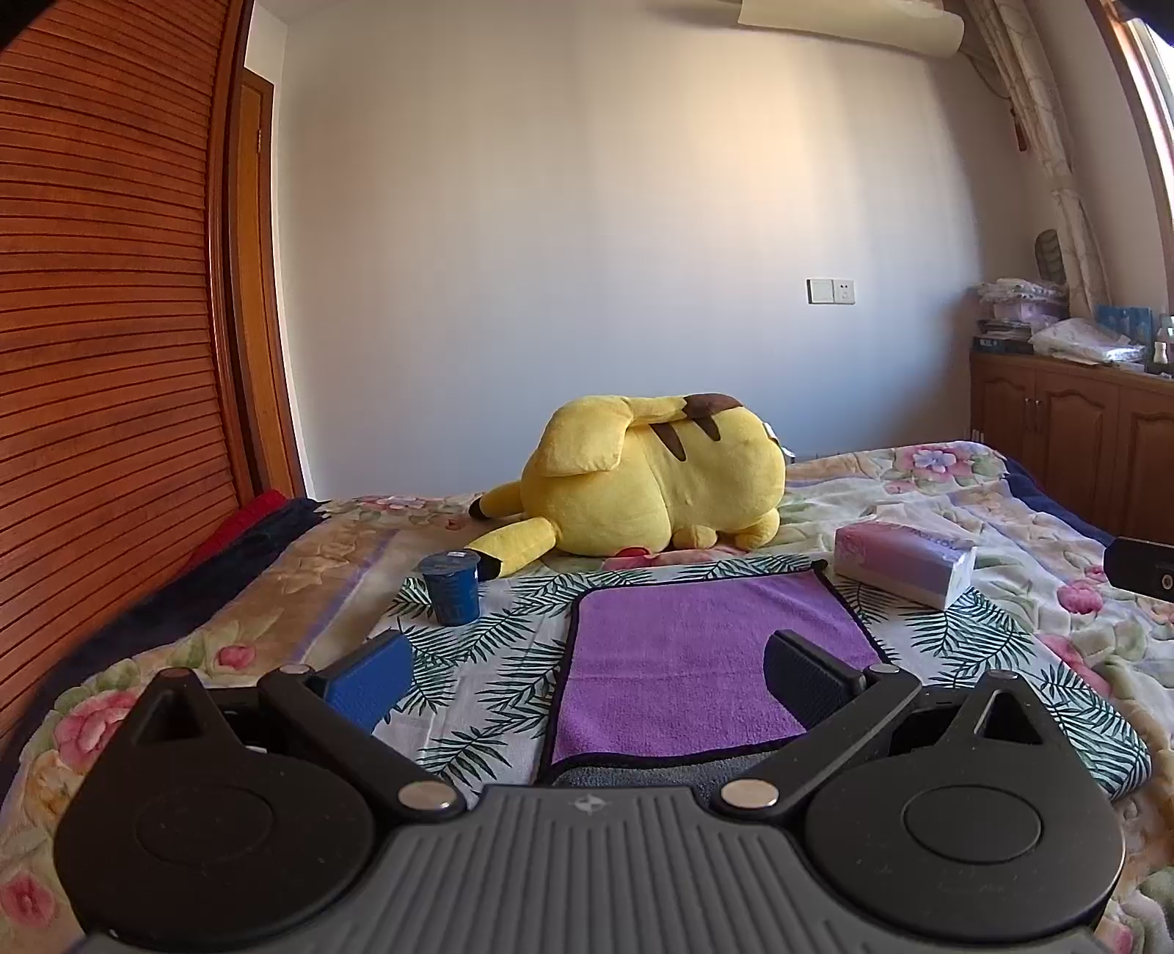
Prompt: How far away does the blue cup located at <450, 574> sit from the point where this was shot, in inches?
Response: The distance between the lens and the blue cup located at <450, 574> is 21.6 inches.

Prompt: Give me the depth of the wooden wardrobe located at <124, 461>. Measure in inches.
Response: The wooden wardrobe located at <124, 461> has a depth from the camera of 21.3 inches.

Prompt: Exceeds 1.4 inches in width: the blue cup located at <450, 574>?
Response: Yes

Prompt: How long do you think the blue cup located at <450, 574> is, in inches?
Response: Lengthwise, the blue cup located at <450, 574> comes in at around 3.2 inches.

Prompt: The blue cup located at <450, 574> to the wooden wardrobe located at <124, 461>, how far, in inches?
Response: From the blue cup located at <450, 574> to the wooden wardrobe located at <124, 461> it is 20.2 inches.

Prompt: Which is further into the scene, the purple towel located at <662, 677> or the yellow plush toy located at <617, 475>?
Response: Out of the purple towel located at <662, 677> and the yellow plush toy located at <617, 475>, the one further from the camera is the yellow plush toy.

